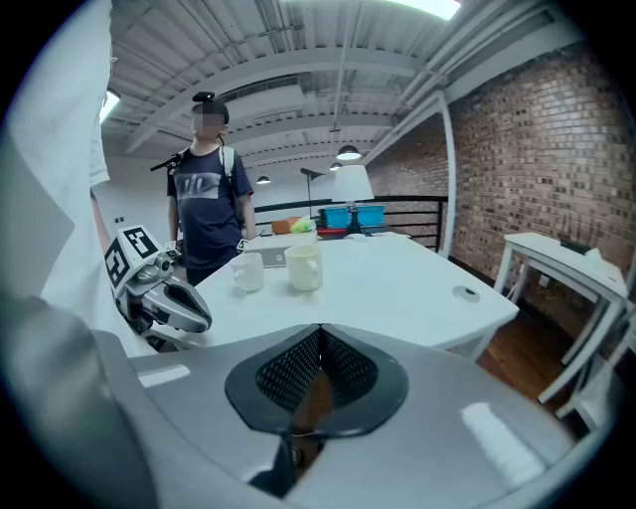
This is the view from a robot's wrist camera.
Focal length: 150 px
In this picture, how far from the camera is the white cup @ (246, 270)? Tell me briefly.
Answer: About 32.3 centimeters.
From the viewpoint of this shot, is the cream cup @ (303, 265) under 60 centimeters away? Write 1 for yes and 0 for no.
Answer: 1
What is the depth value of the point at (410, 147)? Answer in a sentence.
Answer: That's 241.1 centimeters.
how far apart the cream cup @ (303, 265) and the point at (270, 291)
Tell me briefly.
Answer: Roughly 11.3 centimeters.
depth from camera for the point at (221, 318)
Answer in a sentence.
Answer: It's roughly 25.9 centimeters from the lens.
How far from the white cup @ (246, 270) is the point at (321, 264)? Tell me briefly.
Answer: approx 17.2 centimeters
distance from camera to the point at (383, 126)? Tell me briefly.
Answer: 272.4 centimeters.
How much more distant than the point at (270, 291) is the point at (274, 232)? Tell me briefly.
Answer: Around 61.1 centimeters deeper.
